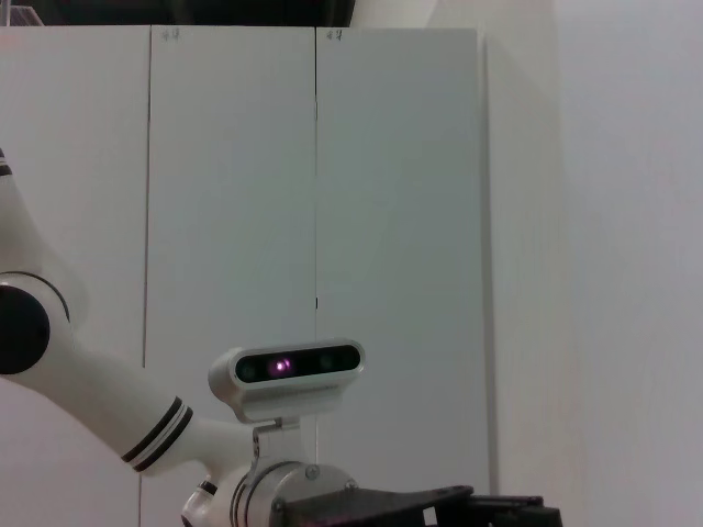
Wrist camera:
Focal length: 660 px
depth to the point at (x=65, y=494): 4.3 feet.
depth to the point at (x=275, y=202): 4.5 feet.
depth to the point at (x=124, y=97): 4.6 feet.
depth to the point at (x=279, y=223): 4.5 feet.
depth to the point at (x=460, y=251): 4.5 feet.
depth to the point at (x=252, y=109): 4.6 feet.
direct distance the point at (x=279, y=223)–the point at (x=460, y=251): 1.3 feet.
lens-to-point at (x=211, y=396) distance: 4.4 feet.
